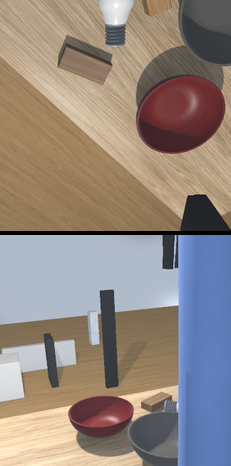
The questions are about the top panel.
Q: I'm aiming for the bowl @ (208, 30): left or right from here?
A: right
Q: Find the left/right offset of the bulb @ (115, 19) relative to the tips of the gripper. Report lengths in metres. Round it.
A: right: 0.04 metres
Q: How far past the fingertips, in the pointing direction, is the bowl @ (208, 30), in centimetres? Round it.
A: 29 centimetres
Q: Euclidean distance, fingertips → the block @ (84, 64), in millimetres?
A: 273 millimetres
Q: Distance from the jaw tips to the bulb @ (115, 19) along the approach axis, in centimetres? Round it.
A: 25 centimetres
